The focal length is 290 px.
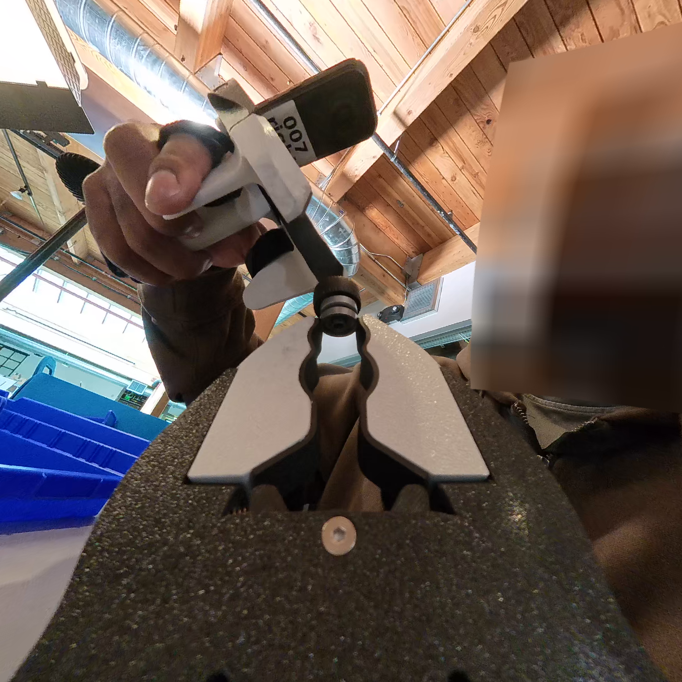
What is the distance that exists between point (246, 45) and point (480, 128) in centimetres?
175.9

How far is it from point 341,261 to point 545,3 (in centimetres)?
178.1

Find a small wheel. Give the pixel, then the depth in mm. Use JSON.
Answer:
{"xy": [337, 308], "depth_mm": 127}

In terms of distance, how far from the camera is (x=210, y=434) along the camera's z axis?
0.07 m

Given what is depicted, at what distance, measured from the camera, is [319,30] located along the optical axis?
6.072 ft

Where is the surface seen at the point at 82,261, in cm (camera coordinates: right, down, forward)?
(-424.3, -130.9, 469.8)

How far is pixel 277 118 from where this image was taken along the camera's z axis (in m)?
0.19

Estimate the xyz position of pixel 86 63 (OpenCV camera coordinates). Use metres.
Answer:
(-1.638, -1.785, 1.842)

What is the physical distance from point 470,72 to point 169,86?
181.2cm

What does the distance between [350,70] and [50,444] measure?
1.959 feet

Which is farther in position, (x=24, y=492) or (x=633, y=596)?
(x=24, y=492)

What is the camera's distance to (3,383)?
174.12 inches

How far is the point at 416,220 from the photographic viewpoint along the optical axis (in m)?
2.74

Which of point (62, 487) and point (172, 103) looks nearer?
point (62, 487)

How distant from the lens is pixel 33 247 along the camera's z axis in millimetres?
4811

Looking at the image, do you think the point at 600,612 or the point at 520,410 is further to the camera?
the point at 520,410

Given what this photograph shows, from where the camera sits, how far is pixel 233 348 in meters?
0.28

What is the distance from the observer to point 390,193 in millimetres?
2604
